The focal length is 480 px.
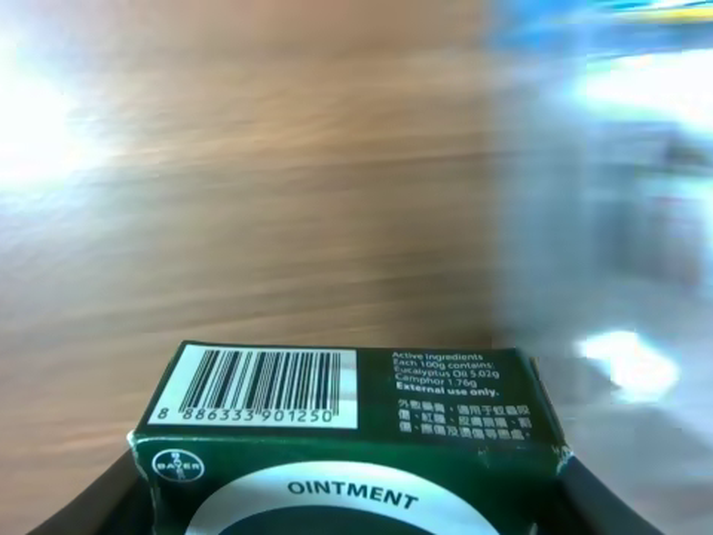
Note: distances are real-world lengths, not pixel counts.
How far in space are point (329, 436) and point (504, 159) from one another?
0.239 m

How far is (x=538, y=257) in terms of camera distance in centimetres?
28.8

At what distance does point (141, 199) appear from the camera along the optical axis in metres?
0.242

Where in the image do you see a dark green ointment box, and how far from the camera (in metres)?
(348, 431), 0.064 metres

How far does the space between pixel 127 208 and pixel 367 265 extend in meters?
0.129

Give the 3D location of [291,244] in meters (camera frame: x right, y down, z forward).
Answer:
(-0.035, -0.012, 0.261)

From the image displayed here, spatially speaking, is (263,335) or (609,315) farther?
(609,315)

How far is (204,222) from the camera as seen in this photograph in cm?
25.0

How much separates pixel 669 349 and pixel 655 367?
1.5 cm

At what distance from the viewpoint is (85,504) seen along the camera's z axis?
0.198 ft

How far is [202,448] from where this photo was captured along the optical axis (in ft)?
0.210

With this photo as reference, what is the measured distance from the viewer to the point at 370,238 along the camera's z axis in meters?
0.267

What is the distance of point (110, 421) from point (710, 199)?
1.247 ft

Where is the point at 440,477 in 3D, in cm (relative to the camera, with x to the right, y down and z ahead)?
(1.1, 2.8, 6.4)

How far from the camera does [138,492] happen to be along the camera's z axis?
0.064 meters

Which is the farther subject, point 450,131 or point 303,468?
point 450,131

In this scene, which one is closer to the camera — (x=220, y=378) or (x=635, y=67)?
(x=220, y=378)

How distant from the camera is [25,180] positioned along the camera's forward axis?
0.231 m
